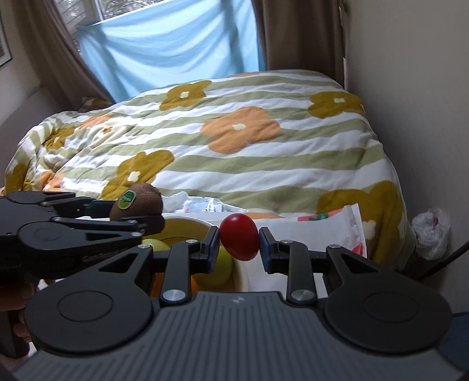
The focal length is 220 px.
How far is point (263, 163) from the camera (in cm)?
64.3
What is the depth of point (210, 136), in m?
0.770
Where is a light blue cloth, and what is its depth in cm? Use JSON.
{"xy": [169, 50], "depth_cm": 126.3}
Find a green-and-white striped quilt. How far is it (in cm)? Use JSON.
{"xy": [234, 146], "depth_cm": 71.5}
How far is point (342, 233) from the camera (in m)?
0.242
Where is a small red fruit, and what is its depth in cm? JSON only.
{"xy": [239, 236], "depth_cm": 12.9}
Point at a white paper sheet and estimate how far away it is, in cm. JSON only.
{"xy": [302, 231], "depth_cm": 27.5}
